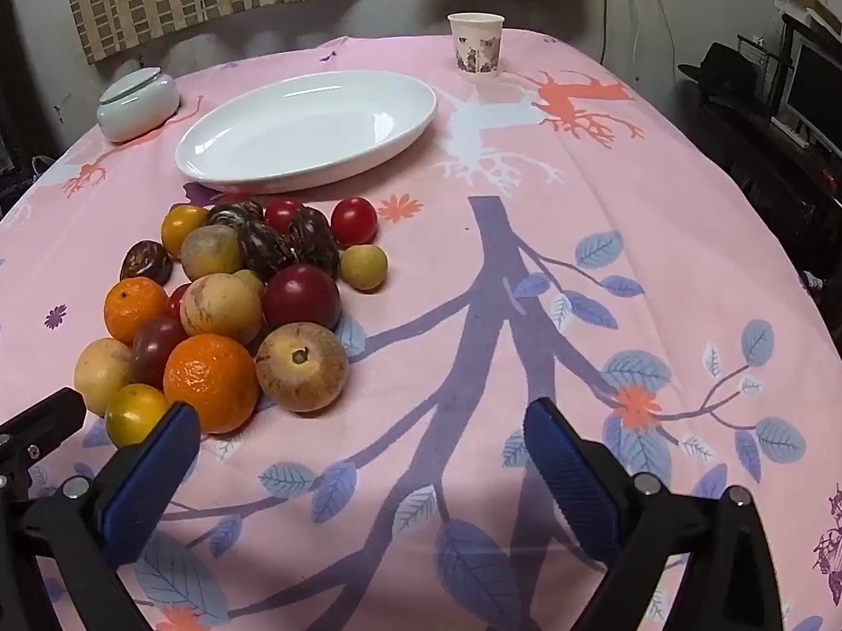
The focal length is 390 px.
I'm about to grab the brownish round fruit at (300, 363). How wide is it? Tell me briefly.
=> About 0.041 meters.
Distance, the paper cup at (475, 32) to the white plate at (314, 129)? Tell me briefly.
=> About 0.238 meters, straight-line.
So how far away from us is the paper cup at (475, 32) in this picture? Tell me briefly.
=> Maybe 0.380 meters.
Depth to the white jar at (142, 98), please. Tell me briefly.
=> Somewhere near 0.447 meters.
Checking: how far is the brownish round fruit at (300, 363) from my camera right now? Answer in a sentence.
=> I'd say 0.165 meters.
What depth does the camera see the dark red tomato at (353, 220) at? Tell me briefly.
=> 0.239 meters.
